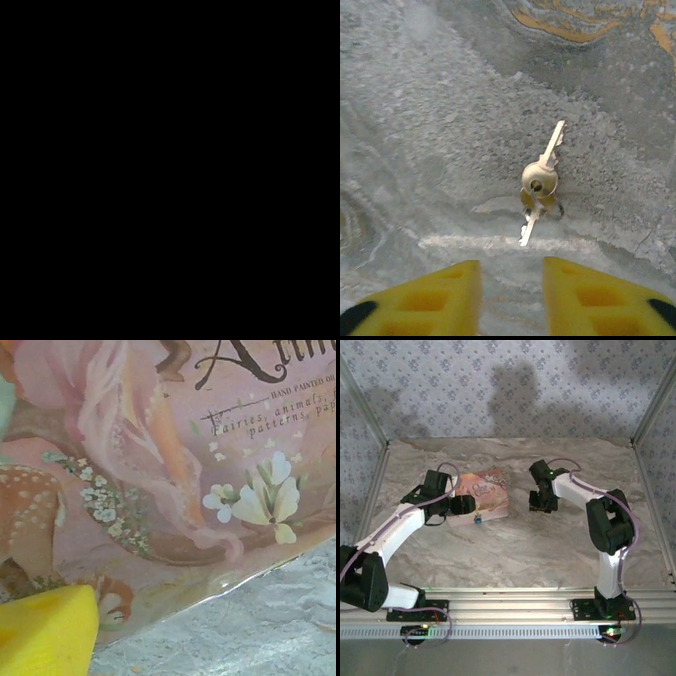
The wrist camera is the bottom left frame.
hand lateral shift for the box at (198, 393)	Left: 1.0 centimeters
Cam-frame gripper up/down to face the box at (198, 393)	Up
